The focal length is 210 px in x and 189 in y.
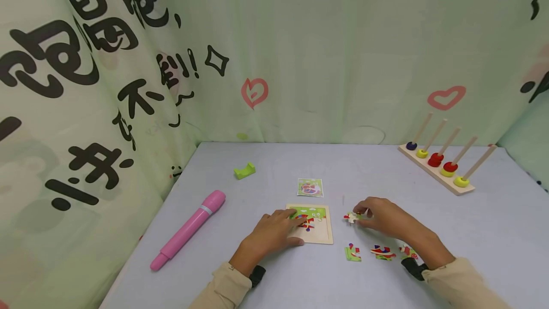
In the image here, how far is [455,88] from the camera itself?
1.814 feet

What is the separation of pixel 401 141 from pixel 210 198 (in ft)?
2.022

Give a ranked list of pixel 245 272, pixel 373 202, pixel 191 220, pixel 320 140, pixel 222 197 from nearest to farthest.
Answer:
pixel 245 272, pixel 373 202, pixel 191 220, pixel 222 197, pixel 320 140

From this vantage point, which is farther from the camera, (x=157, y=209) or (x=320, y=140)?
(x=320, y=140)

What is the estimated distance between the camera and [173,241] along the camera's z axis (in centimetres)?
47.5

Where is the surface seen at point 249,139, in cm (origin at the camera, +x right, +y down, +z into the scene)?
(-6.7, -6.0, 76.7)

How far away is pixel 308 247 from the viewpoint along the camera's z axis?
0.471m

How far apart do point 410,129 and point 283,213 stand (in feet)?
1.602

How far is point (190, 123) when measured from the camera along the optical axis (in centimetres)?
74.1

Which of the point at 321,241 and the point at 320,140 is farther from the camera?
the point at 320,140

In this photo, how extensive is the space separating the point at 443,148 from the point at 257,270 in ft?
1.912

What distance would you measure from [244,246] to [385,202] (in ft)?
0.973

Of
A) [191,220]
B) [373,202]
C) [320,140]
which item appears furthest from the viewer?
[320,140]

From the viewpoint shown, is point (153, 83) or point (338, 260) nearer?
point (338, 260)

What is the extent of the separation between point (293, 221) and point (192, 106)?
517 mm

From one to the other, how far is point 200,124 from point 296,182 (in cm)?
40.4

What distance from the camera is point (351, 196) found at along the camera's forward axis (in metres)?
0.564

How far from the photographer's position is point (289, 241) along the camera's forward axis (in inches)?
18.04

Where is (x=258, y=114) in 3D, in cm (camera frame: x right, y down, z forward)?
(-2.7, -14.4, 67.6)

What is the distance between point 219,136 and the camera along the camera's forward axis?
78.2 centimetres

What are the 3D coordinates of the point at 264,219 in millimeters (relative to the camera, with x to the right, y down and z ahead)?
(-5, 164, 473)

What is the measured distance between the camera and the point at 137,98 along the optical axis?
0.536 metres

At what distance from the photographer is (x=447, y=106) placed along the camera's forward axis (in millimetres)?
565
